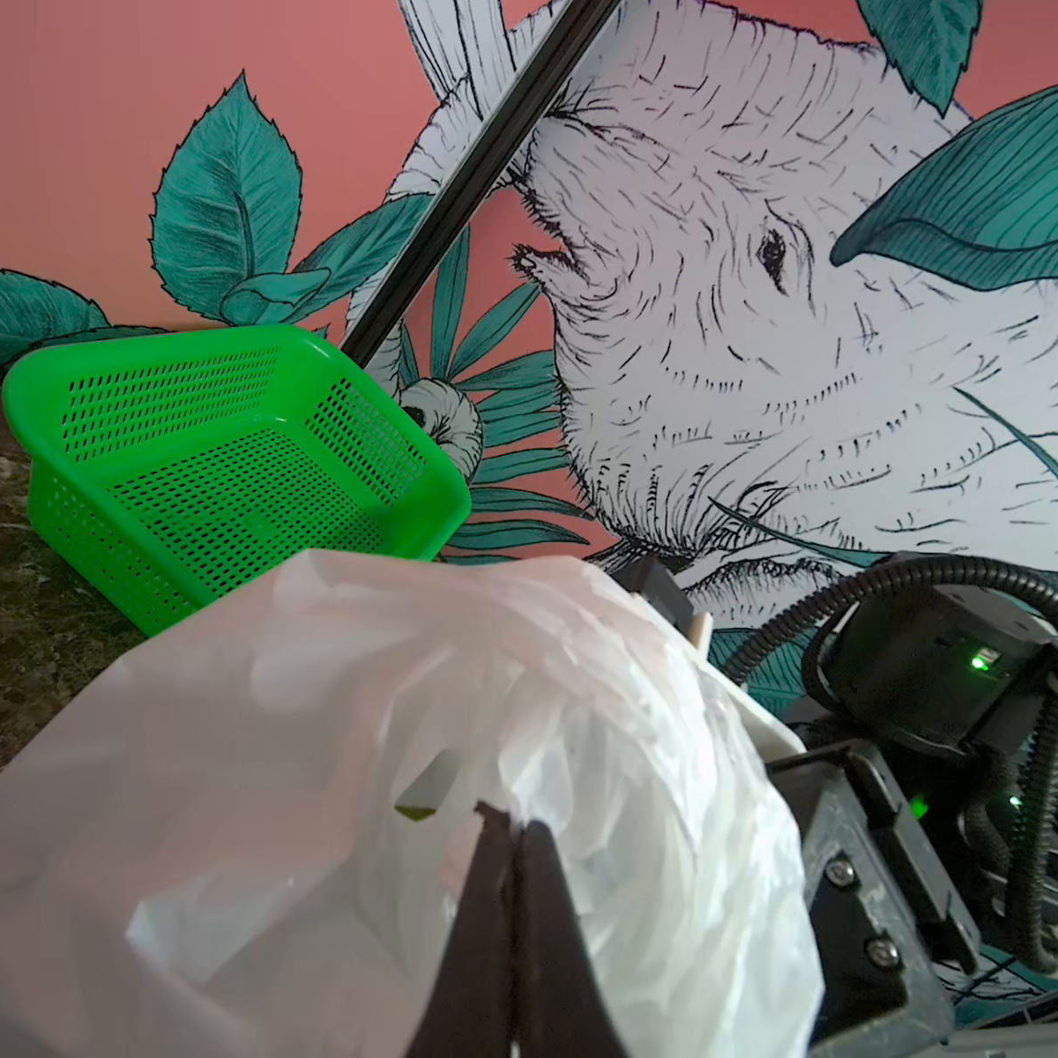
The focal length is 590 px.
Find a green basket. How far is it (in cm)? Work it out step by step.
Pixel: (221, 450)
Opposite edges: (28, 510), (400, 408)
Size in the image = sqrt((400 - 28)^2 + (510 - 408)^2) = 386 px
True size: about 35.7 cm
Distance = focal length * true size / size in the image = 590 * 35.7 / 386 = 54.6 cm
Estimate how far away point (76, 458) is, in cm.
43.0
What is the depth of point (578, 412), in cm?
71.6
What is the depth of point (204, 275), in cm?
57.3
